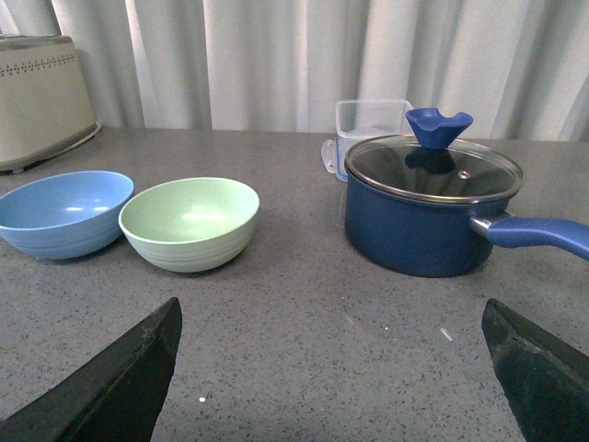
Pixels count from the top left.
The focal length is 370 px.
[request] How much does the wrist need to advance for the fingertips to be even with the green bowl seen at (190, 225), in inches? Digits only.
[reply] 11.4
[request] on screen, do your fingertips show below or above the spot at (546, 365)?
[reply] above
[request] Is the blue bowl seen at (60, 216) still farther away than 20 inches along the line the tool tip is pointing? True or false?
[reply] false
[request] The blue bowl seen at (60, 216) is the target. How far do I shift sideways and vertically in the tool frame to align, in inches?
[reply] left: 11.2, then down: 5.4
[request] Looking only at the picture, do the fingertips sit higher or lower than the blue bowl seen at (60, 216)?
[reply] lower
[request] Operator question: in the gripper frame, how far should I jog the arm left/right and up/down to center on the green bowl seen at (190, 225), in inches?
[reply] left: 5.1, then down: 5.6
